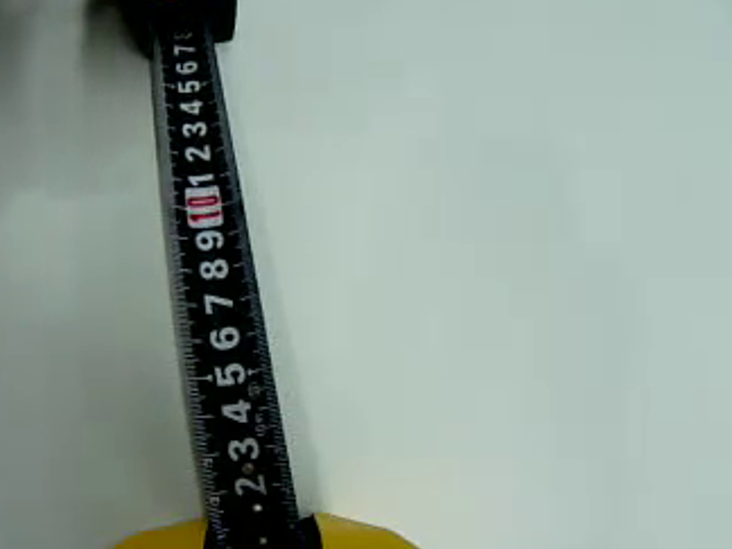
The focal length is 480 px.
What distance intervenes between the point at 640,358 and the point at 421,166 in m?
0.104

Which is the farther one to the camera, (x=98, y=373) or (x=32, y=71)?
(x=32, y=71)

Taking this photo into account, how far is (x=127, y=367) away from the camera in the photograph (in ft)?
0.416

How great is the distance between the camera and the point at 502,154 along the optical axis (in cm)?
16.6

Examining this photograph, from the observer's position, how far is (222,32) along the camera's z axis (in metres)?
0.162

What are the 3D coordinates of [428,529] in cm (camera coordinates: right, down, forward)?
(2.1, 7.3, 12.5)

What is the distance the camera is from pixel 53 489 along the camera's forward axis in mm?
111

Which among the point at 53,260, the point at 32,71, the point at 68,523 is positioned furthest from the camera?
the point at 32,71

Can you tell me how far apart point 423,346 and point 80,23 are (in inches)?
7.79

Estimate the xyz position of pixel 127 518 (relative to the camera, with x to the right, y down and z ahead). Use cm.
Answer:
(-6.6, 7.2, 11.3)

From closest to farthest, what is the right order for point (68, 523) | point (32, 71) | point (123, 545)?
point (123, 545) < point (68, 523) < point (32, 71)

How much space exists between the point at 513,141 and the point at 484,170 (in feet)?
0.066

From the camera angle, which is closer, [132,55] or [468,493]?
[468,493]

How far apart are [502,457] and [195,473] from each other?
0.299 feet

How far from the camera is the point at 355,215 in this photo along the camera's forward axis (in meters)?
0.151

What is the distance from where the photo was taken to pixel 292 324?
0.452 ft

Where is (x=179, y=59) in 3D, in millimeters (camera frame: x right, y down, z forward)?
(-60, -74, 141)

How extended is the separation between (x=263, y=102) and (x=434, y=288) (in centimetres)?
8.7

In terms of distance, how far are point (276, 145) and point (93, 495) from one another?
12.7cm

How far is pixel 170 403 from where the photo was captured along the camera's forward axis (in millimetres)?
126

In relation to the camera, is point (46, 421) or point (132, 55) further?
point (132, 55)

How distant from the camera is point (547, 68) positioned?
18.5 cm

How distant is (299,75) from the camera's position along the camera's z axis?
0.166 metres
